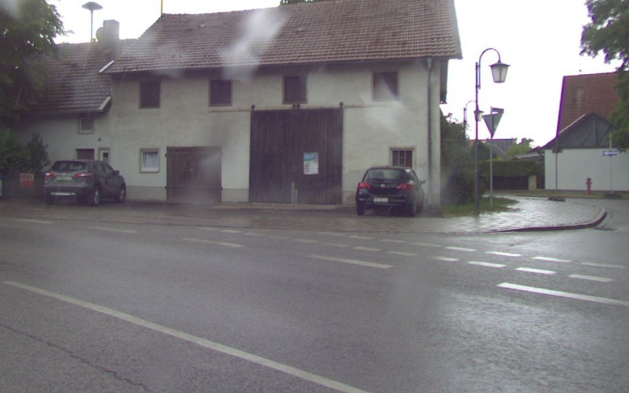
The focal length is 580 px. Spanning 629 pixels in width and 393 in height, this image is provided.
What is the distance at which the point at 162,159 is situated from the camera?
76.4 feet

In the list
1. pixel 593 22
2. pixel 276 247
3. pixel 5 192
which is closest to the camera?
pixel 276 247

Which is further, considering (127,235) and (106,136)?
(106,136)

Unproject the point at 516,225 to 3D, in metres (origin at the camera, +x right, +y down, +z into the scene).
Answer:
(4.65, 0.62, 14.44)

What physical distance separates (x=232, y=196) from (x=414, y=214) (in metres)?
8.33

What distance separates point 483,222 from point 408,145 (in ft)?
22.2

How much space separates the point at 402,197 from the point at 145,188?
11.5 metres

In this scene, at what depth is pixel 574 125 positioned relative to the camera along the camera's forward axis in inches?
1876

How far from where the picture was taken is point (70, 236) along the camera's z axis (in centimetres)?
1124

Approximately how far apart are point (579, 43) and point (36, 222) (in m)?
33.9

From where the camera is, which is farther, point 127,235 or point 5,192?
point 5,192

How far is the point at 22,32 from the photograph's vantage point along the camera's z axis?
18.9m

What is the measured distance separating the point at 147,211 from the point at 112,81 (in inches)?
319

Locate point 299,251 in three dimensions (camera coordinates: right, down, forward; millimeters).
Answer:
(-280, 891, 9855)

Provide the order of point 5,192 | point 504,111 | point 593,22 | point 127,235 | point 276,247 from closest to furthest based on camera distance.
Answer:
point 276,247, point 127,235, point 504,111, point 5,192, point 593,22

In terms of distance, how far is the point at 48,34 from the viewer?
823 inches

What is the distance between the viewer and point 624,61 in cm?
3444

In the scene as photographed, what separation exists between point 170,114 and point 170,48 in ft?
10.9

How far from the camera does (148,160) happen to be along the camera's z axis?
77.9ft

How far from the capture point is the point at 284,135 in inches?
878

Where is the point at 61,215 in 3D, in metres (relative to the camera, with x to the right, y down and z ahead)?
(-7.36, 0.57, 16.19)

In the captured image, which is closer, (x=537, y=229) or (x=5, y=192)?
(x=537, y=229)

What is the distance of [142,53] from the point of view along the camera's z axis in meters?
24.4
